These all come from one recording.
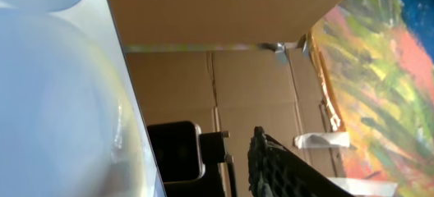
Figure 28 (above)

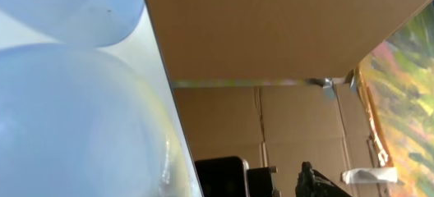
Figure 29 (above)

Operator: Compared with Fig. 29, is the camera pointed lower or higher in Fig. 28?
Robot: lower
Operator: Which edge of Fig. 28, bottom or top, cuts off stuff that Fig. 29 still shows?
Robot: top
